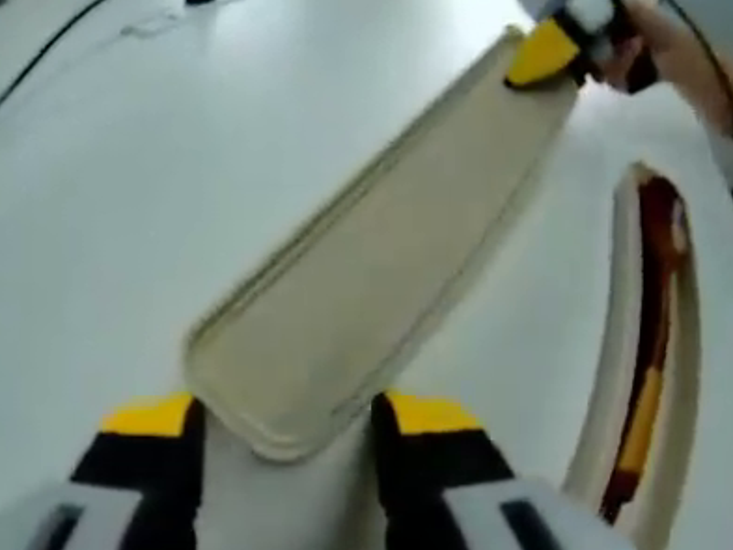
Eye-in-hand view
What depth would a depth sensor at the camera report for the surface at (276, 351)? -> 11.9 centimetres
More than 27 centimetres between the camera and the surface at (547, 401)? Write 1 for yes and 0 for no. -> 0
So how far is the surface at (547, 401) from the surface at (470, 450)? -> 6.9 centimetres
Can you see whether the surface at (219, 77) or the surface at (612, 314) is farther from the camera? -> The surface at (219, 77)
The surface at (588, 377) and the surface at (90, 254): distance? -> 22.2 centimetres
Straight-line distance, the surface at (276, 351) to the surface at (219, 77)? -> 20.1 centimetres
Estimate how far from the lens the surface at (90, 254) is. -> 14.0 centimetres
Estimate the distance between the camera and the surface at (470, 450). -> 8.6 centimetres
